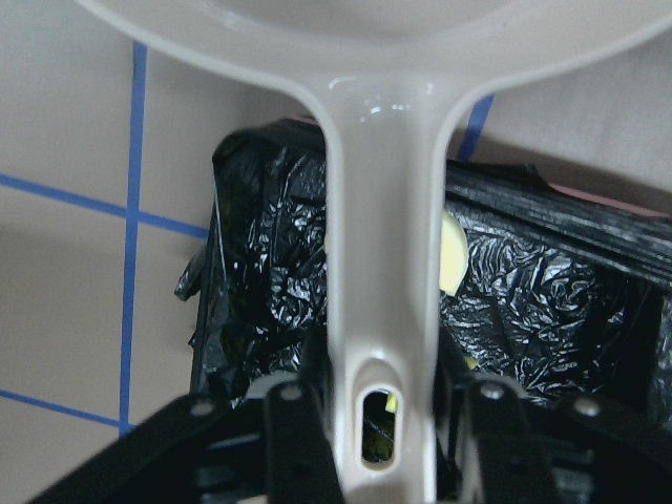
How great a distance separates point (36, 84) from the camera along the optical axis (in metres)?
0.375

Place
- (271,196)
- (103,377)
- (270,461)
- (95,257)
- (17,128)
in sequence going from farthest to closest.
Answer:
1. (103,377)
2. (95,257)
3. (17,128)
4. (271,196)
5. (270,461)

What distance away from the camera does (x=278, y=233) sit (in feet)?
1.114

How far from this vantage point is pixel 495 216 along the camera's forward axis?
1.021 ft

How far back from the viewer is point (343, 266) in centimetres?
14.7

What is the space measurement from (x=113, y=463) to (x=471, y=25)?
16.0 cm

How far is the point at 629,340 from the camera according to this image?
33.4 centimetres

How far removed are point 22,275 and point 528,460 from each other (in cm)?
49.1

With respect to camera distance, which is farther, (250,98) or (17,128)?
(17,128)

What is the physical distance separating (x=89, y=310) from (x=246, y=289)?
19.4cm

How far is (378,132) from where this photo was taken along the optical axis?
14.8cm

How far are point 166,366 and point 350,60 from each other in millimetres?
395

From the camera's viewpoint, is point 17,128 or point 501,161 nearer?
point 501,161

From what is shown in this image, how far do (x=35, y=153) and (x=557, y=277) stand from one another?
41.5 centimetres

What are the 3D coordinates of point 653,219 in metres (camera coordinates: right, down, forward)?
(0.188, -0.019, 0.291)

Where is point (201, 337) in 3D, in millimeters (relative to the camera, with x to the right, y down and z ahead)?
(-110, 68, 383)

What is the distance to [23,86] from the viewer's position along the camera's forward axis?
37.7 cm

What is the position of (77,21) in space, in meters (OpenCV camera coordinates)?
(-0.193, -0.168, 0.354)

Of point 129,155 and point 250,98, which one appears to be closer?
point 250,98

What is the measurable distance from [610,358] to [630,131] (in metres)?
0.158

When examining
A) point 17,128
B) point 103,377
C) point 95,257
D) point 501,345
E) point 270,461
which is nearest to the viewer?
point 270,461

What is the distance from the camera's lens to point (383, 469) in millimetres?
149

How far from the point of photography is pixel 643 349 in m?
0.331
